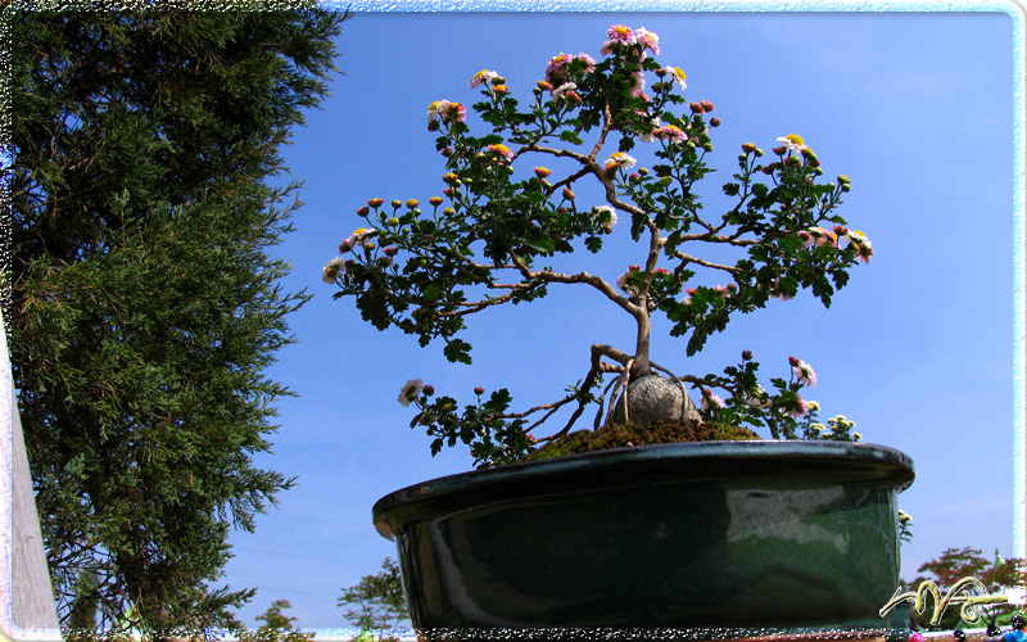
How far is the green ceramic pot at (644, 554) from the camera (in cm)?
60.5
